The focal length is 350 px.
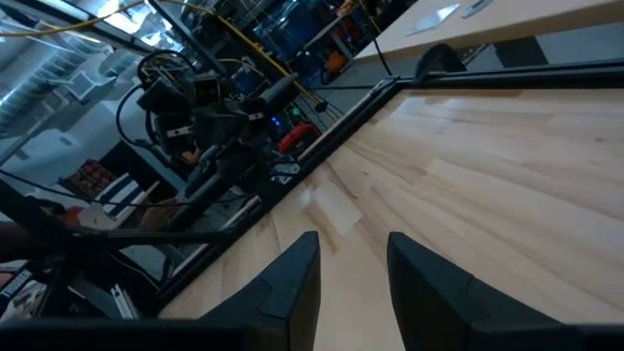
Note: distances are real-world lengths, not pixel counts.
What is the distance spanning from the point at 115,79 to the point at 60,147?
0.95 metres

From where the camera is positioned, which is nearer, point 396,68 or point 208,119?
point 208,119

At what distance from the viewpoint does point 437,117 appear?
52.8 centimetres

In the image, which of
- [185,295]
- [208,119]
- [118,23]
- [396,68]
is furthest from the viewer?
[118,23]

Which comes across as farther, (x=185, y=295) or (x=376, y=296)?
(x=185, y=295)

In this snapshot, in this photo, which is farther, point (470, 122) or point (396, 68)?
point (396, 68)

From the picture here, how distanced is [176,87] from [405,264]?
57.8cm

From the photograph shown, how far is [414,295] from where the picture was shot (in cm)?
8.0

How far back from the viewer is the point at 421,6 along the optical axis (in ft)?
3.68

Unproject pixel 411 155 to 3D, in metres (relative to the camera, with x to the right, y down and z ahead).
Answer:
(0.143, -0.029, 0.496)

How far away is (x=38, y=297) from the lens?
660 millimetres

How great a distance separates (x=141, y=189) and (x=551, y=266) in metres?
3.04

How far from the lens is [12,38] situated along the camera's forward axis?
320.5cm

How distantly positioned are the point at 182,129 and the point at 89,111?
414.6cm

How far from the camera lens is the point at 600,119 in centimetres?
29.0

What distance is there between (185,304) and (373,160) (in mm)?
470

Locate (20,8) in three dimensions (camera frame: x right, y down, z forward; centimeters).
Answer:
(-173.5, -99.8, 212.1)

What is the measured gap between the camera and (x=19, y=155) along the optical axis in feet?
12.04

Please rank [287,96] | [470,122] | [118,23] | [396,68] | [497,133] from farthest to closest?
1. [118,23]
2. [287,96]
3. [396,68]
4. [470,122]
5. [497,133]

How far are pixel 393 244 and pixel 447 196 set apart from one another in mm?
294

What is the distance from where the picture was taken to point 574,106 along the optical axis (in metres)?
0.33

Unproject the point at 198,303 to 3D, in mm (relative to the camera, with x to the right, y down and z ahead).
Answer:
(-211, 238, 648)

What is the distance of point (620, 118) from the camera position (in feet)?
0.91
